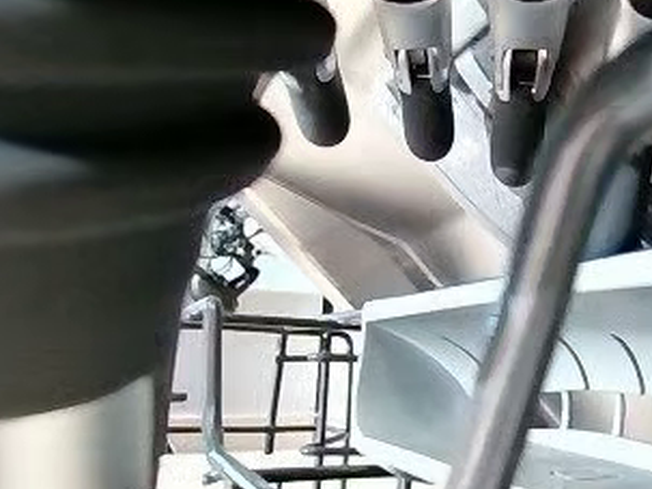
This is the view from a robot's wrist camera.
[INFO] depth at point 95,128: 6 cm
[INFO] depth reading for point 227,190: 7 cm
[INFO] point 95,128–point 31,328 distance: 2 cm
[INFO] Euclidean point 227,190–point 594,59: 8 cm
